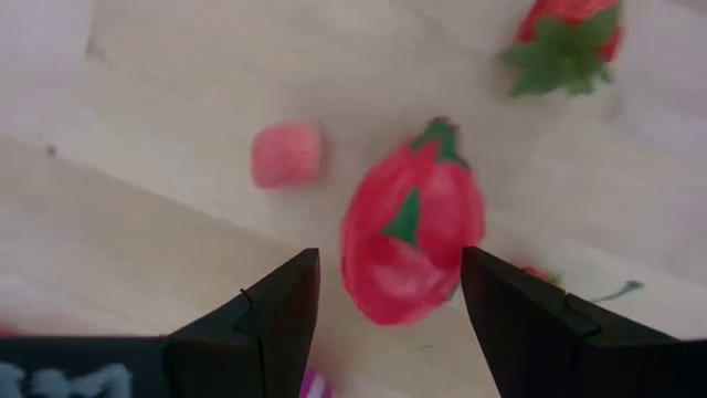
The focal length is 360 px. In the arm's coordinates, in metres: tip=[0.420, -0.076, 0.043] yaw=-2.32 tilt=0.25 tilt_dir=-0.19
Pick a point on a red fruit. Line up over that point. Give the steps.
Red fruit: at (413, 220)
Spot straight below the gripper: (390, 255)
Error right in the image ~ 0.007 m
Error up in the image ~ 0.012 m
Image right, in the arm's axes = (cos(yaw), sin(yaw)) = (cos(-2.32), sin(-2.32)) = (-0.681, -0.732)
Image up, in the arm's axes = (-sin(yaw), cos(yaw)) = (0.732, -0.681)
Move = error right * image right + error up * image up = 0.007 * (-0.681, -0.732) + 0.012 * (0.732, -0.681) = (0.004, -0.013) m
Target = tip + move = (0.420, -0.076) + (0.004, -0.013) = (0.424, -0.089) m
Length of the move = sqrt(0.004**2 + (-0.013)**2) = 0.014 m
Lined up before moving (within 0.02 m)? 0.014 < 0.02, so yes
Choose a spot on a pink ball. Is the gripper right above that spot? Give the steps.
Pink ball: at (285, 155)
Spot straight below the gripper: (390, 255)
Error right in the image ~ -0.041 m
Error up in the image ~ 0.032 m
Image right, in the arm's axes = (cos(yaw), sin(yaw)) = (cos(-2.32), sin(-2.32)) = (-0.681, -0.732)
Image up, in the arm's axes = (-sin(yaw), cos(yaw)) = (0.732, -0.681)
Move = error right * image right + error up * image up = -0.041 * (-0.681, -0.732) + 0.032 * (0.732, -0.681) = (0.051, 0.008) m
Target = tip + move = (0.420, -0.076) + (0.051, 0.008) = (0.471, -0.068) m
Length of the move = sqrt(0.051**2 + 0.008**2) = 0.052 m
Lined up (within 0.02 m)? 0.052 >= 0.02, so no
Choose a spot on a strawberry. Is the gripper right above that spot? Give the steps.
Strawberry: at (563, 51)
Spot straight below the gripper: (390, 255)
Error right in the image ~ 0.055 m
Error up in the image ~ 0.067 m
Image right, in the arm's axes = (cos(yaw), sin(yaw)) = (cos(-2.32), sin(-2.32)) = (-0.681, -0.732)
Image up, in the arm's axes = (-sin(yaw), cos(yaw)) = (0.732, -0.681)
Move = error right * image right + error up * image up = 0.055 * (-0.681, -0.732) + 0.067 * (0.732, -0.681) = (0.012, -0.086) m
Target = tip + move = (0.420, -0.076) + (0.012, -0.086) = (0.432, -0.162) m
Length of the move = sqrt(0.012**2 + (-0.086)**2) = 0.087 m
Lined up (within 0.02 m)? 0.087 >= 0.02, so no
